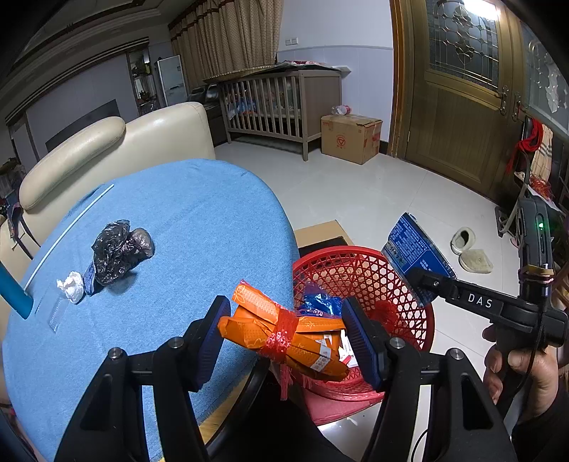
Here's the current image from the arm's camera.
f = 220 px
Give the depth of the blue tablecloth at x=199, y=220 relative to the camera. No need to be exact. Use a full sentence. From where the picture was taken, the blue tablecloth at x=199, y=220 is about 36 centimeters away.
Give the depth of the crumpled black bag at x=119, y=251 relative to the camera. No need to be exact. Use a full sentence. From where the picture was taken, the crumpled black bag at x=119, y=251 is about 26 centimeters away.
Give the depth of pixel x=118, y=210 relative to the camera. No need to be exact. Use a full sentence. From where the picture was taken, pixel x=118, y=210 is about 44 centimeters away.
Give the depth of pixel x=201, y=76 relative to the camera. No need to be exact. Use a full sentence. From where the picture was taken, pixel x=201, y=76 is about 281 centimeters away.
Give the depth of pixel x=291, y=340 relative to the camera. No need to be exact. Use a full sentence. From where the picture was taken, pixel x=291, y=340 is about 10 centimeters away.
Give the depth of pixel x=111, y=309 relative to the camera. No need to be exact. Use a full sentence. From where the picture was taken, pixel x=111, y=309 is about 23 centimeters away.
